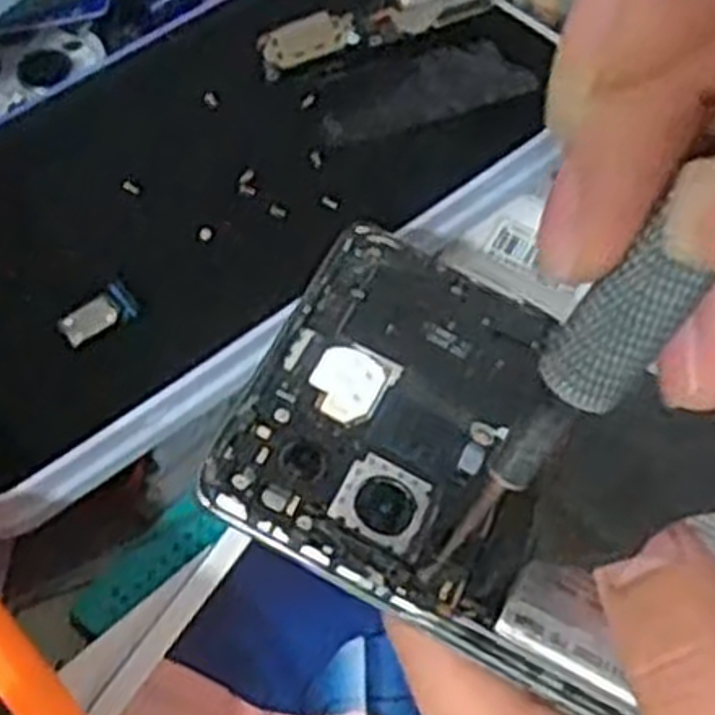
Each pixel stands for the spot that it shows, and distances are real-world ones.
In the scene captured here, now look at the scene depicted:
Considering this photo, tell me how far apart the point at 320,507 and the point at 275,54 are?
0.508 feet

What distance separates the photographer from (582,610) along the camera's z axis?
0.198 m

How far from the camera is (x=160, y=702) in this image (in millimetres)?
228

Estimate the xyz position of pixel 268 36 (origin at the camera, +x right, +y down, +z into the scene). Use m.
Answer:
(-0.024, -0.085, 0.309)

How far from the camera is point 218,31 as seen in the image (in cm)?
30.8

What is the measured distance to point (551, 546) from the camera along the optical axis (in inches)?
7.54

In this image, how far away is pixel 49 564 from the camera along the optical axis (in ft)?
0.861

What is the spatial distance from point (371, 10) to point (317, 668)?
17.6 cm

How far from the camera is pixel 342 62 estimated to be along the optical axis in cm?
30.4

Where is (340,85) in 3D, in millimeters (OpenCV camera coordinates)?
(-5, -70, 302)

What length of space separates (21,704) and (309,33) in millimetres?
198

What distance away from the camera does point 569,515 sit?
195 millimetres

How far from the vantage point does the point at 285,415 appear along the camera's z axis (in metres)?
0.204

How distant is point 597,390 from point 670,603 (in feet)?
0.154

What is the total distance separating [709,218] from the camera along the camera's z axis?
0.417ft

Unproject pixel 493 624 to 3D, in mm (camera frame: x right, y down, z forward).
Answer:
(22, 45, 192)
